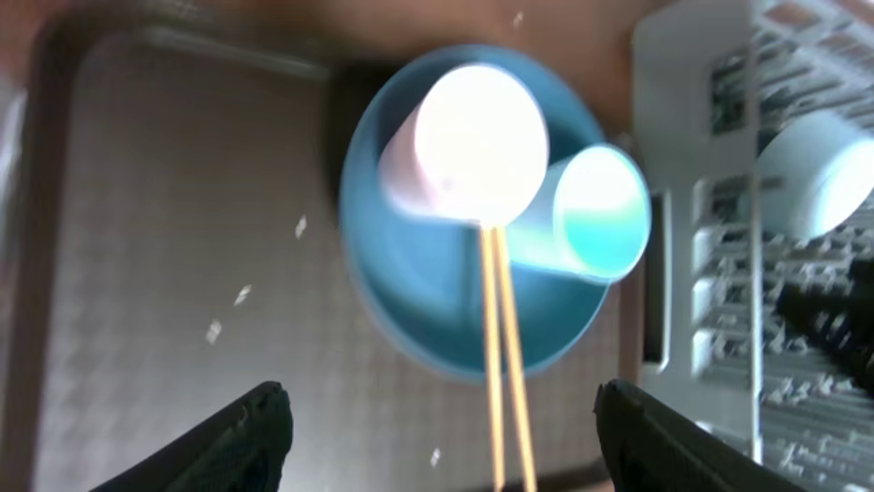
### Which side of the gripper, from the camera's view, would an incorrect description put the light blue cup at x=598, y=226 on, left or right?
Left

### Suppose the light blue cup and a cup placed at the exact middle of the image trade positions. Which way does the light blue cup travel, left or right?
Left

